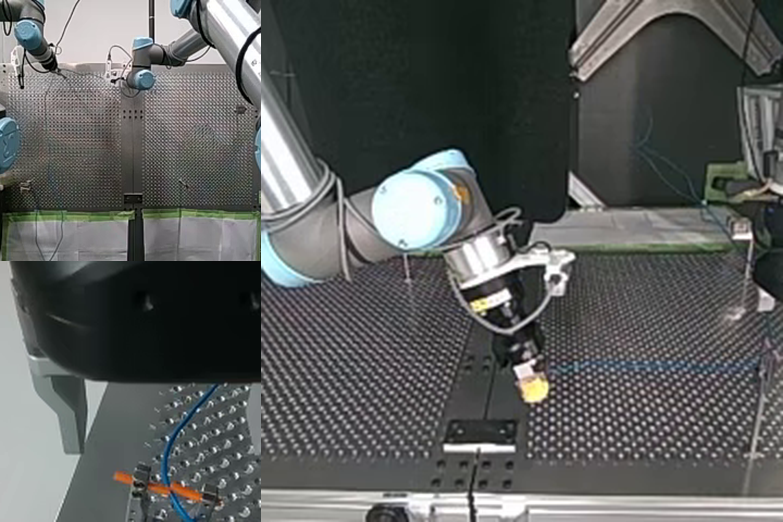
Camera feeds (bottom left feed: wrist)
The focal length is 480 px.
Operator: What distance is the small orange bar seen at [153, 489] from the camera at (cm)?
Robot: 18.1 cm.
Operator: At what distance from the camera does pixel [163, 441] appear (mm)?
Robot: 398 mm.
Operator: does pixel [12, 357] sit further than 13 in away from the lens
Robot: Yes.
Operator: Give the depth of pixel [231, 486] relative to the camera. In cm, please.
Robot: 37.3 cm.
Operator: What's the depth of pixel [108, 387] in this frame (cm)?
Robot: 43.7 cm.
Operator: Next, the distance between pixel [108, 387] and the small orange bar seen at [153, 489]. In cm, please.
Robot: 26.1 cm.
